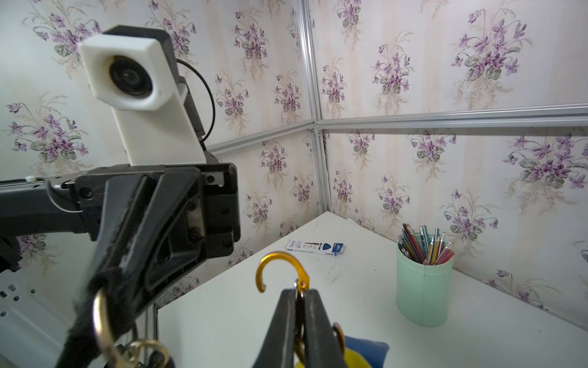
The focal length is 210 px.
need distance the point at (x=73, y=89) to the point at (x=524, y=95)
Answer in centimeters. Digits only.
96.0

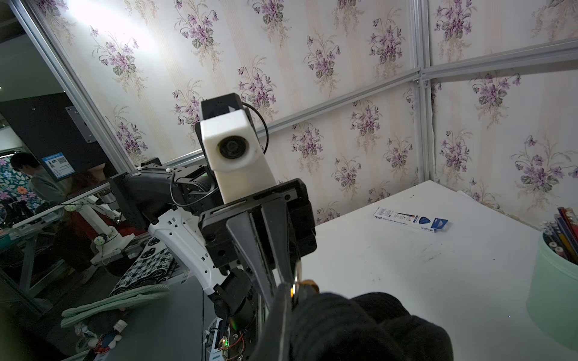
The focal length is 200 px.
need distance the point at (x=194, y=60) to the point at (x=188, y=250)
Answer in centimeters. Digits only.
49.9

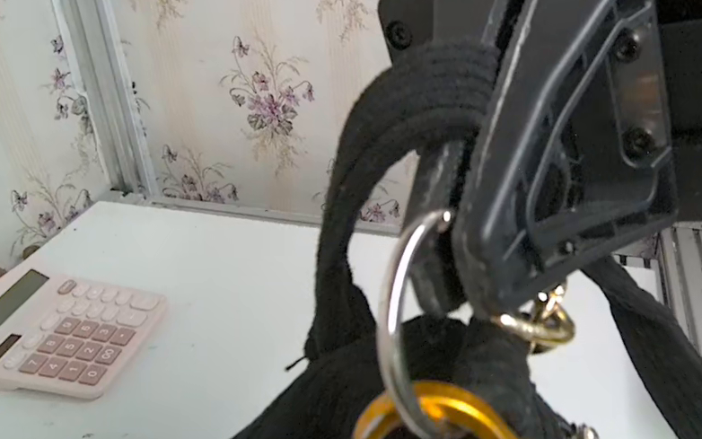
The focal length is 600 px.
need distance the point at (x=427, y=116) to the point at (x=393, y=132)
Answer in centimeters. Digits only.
0.7

